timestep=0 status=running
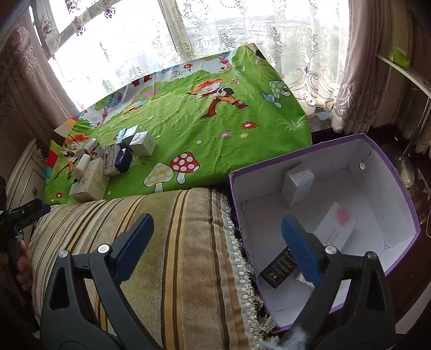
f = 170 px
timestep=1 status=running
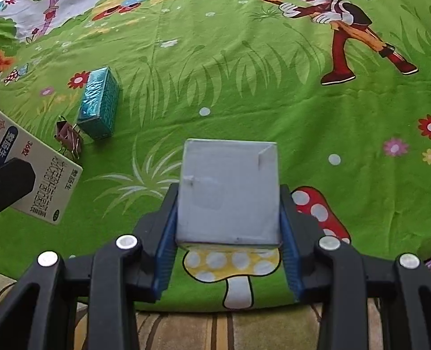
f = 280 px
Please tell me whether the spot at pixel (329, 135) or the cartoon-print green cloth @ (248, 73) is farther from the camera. the cartoon-print green cloth @ (248, 73)
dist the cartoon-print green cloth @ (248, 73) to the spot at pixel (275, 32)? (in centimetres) 7.7 centimetres
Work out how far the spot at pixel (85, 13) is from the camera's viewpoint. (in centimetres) 41.3 centimetres
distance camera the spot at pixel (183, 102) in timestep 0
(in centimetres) 47.2 centimetres
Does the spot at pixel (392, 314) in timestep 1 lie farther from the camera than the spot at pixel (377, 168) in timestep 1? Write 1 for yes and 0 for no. 0
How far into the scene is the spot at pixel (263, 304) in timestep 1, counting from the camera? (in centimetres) 16.8 centimetres
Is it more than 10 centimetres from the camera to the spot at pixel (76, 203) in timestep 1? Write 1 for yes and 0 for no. 1
